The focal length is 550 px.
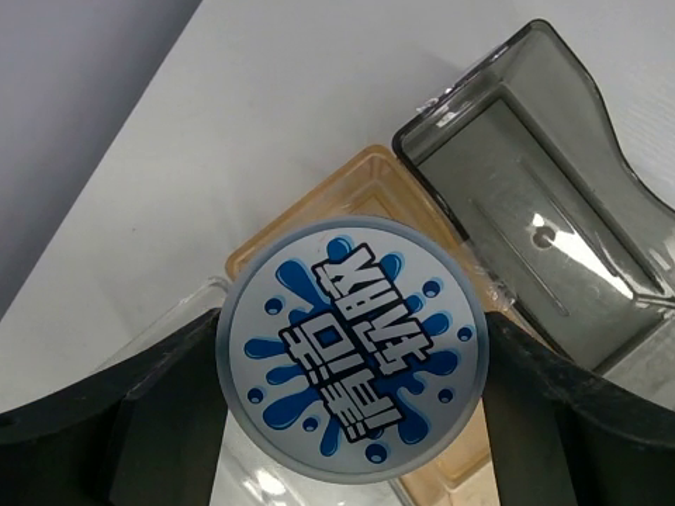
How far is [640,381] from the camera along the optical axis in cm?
24.1

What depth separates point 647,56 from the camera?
27.2 centimetres

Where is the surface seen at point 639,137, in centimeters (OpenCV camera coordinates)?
(15.4, -5.9, 27.1)

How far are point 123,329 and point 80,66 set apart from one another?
0.14m

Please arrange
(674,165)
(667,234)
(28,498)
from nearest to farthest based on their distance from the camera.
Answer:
(28,498), (667,234), (674,165)

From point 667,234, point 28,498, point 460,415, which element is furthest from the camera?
point 667,234

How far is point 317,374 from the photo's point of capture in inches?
4.96

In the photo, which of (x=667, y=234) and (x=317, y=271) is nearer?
(x=317, y=271)

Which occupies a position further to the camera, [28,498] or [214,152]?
[214,152]

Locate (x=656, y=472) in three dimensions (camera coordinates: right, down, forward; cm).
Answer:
(3.0, 2.1, 4.9)

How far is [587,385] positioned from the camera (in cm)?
8.8

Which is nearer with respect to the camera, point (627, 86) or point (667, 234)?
point (667, 234)

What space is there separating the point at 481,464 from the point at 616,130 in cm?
18.4

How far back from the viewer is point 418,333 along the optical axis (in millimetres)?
125

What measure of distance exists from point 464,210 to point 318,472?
0.18m

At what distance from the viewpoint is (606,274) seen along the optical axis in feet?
0.89

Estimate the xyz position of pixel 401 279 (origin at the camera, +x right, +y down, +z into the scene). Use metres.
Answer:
(0.015, 0.006, 0.126)

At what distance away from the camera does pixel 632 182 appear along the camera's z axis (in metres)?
0.24

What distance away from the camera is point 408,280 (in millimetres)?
125

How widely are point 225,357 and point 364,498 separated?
186 mm

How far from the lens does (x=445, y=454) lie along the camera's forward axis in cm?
27.4

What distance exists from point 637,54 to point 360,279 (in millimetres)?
235

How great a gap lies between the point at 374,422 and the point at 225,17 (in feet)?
0.78
